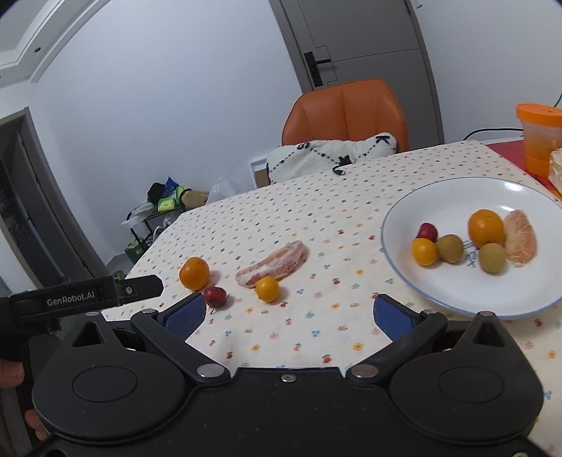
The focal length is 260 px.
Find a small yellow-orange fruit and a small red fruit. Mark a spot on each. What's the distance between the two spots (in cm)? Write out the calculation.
Small yellow-orange fruit: pixel (267, 289), depth ≈ 24.9 cm
Small red fruit: pixel (215, 295), depth ≈ 26.3 cm
Offset in the image plane ≈ 5.7 cm
Depth offset = 26.3 - 24.9 = 1.4 cm
Total distance = √(offset in the image plane² + depth offset²) = √(5.7² + 1.4²) = 5.9 cm
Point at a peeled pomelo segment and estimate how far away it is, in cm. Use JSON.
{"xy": [273, 264], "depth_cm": 27.9}
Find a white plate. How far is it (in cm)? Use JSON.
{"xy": [457, 197], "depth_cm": 25.7}
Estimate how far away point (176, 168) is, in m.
1.82
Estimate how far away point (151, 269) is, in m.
0.41
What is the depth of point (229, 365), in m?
0.20
